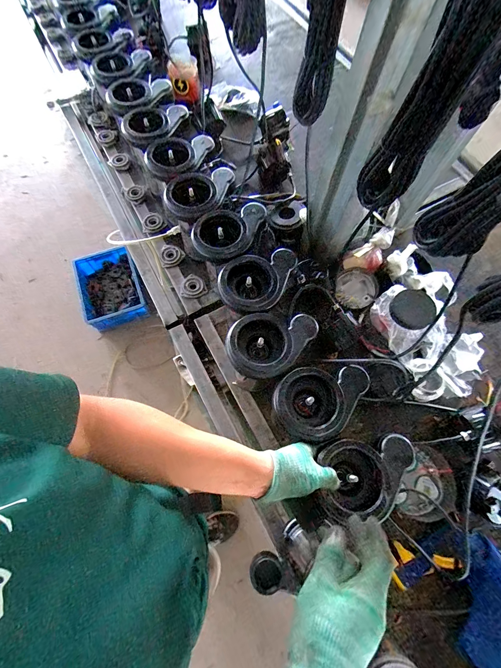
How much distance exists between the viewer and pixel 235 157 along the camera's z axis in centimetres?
94.2

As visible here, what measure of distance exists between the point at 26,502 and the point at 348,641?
0.951 feet

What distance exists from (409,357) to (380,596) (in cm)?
47.7

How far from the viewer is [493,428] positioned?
1.873 ft

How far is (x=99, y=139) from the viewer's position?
91.8cm

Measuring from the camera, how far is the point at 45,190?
5.549 ft

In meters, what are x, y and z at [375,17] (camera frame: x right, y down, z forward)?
(0.151, -0.382, 0.348)

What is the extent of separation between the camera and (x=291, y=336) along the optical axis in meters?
0.515

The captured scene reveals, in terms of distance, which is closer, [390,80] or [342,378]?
[390,80]

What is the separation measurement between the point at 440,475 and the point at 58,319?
5.765ft

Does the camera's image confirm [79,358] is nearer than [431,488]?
No

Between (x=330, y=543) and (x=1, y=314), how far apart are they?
1942 mm

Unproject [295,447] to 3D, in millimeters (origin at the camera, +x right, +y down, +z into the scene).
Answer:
(69, 173, 438)

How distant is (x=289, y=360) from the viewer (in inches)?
19.53

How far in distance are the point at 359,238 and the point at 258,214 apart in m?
0.305

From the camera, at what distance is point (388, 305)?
1.986 feet

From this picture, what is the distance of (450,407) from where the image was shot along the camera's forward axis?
2.022 ft

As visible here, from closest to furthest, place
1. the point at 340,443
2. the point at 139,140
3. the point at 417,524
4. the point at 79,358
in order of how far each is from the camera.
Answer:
the point at 340,443 < the point at 417,524 < the point at 139,140 < the point at 79,358

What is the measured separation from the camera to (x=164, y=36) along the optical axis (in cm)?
108.2

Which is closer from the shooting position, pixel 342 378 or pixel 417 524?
pixel 342 378

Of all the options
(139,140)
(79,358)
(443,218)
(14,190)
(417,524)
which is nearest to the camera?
(443,218)

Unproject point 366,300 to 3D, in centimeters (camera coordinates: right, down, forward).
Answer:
(29.3, -8.3, 72.7)

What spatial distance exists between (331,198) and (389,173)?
0.607ft
